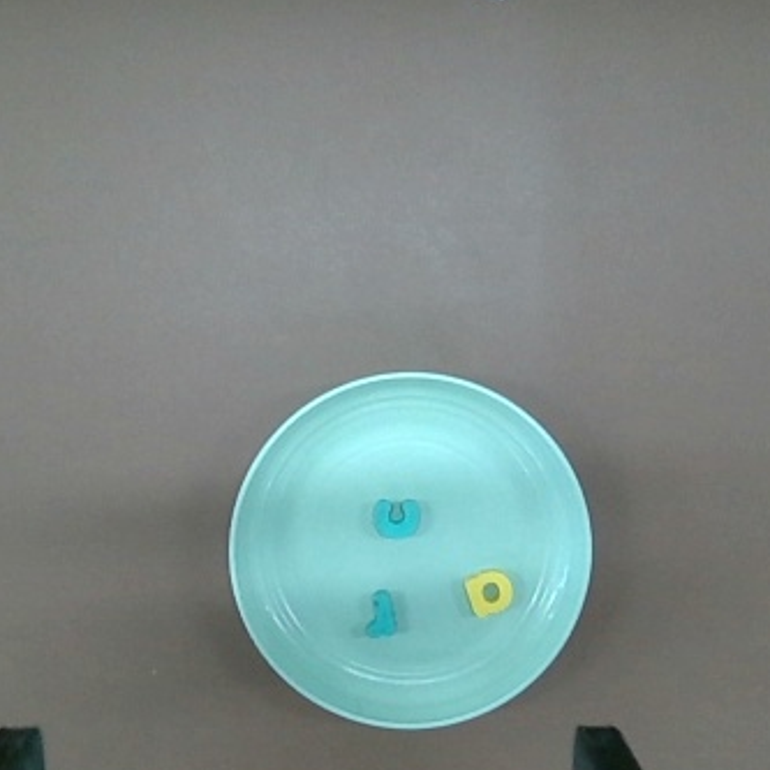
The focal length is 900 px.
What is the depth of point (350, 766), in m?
0.522
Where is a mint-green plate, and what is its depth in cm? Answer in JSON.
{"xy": [440, 442], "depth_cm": 50.4}
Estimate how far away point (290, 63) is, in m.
0.495
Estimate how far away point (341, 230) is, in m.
0.501
